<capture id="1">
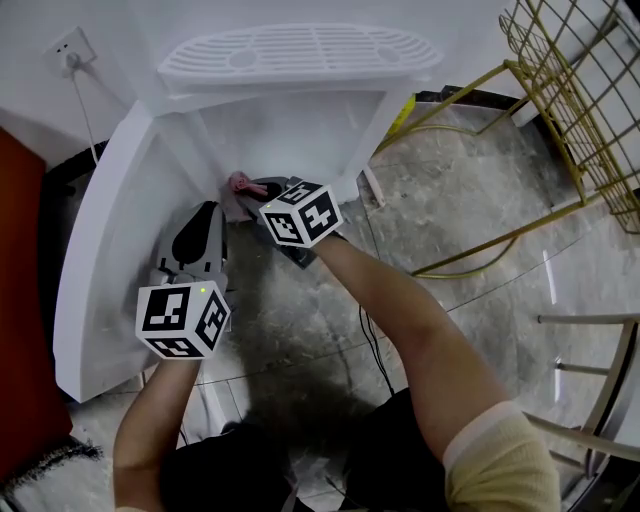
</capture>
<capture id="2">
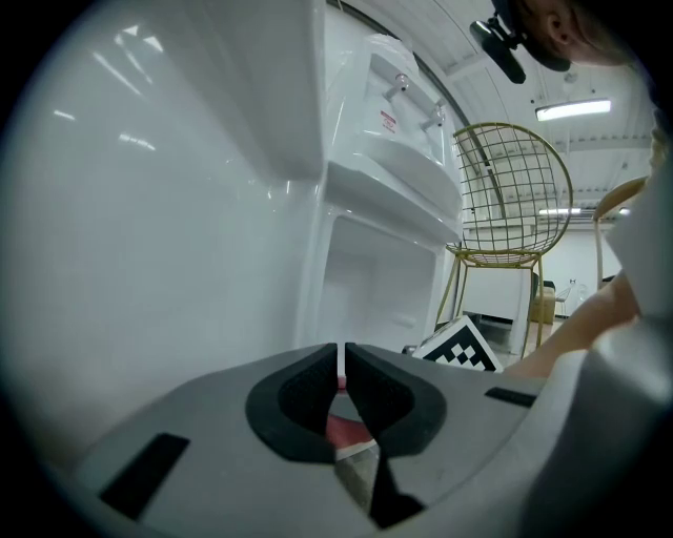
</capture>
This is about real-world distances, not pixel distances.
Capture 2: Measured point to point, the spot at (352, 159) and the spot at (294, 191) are 7.2 centimetres apart.
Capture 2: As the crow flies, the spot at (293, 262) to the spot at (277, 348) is 7.1 centimetres.
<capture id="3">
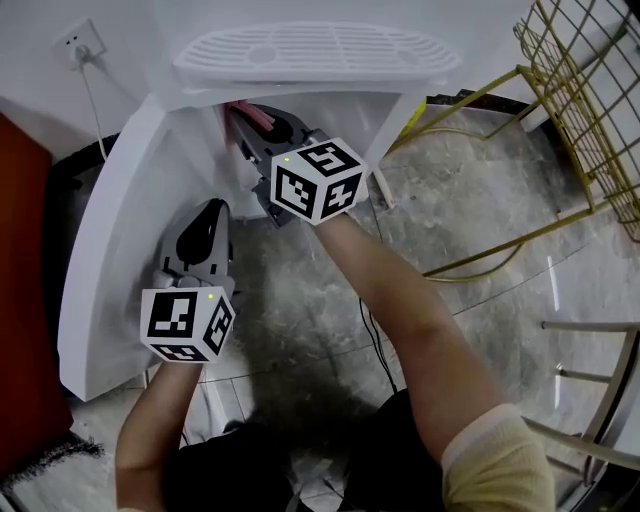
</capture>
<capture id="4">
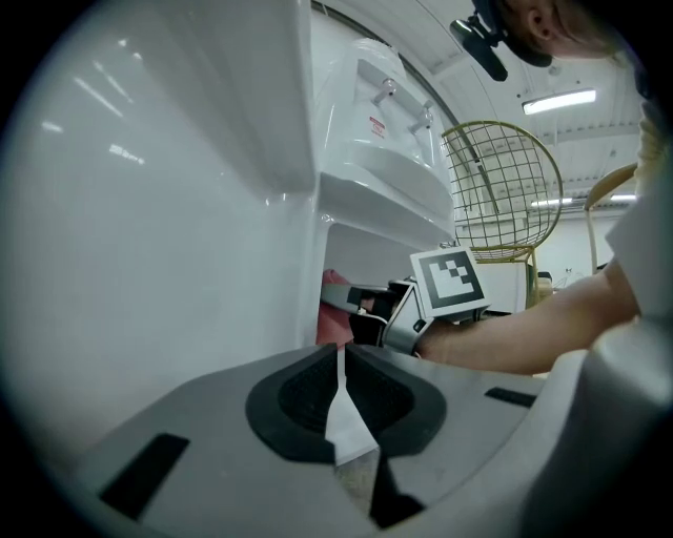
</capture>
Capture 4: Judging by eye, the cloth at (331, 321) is 18.7 centimetres from the camera.
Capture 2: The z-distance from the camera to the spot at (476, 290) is 84.0 centimetres.
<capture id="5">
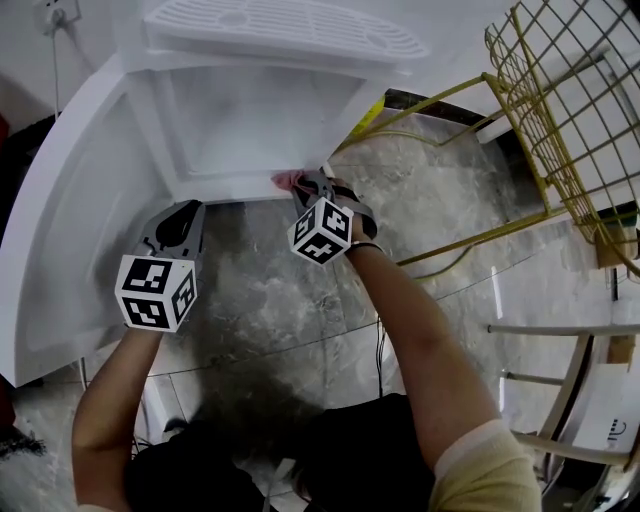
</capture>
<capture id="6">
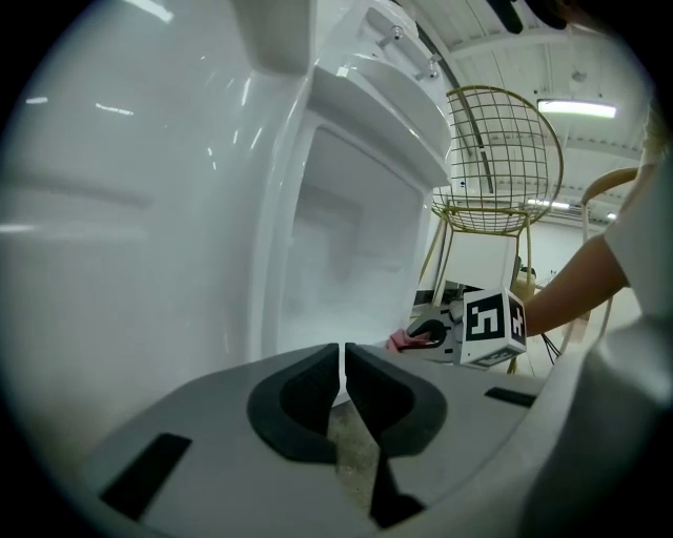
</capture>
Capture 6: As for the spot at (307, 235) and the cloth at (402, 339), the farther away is the spot at (307, 235).
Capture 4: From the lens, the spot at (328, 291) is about 19.4 centimetres away.
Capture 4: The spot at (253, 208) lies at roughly 9.8 centimetres from the camera.
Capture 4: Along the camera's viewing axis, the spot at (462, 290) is 11.5 centimetres out.
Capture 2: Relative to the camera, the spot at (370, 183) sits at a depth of 15.5 centimetres.
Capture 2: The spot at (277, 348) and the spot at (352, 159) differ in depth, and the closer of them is the spot at (277, 348).
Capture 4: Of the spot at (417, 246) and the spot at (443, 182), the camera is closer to the spot at (443, 182).
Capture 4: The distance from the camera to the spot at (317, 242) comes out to 17.4 centimetres.
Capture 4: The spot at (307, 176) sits 11.4 centimetres from the camera.
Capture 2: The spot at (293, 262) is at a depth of 12.0 centimetres.
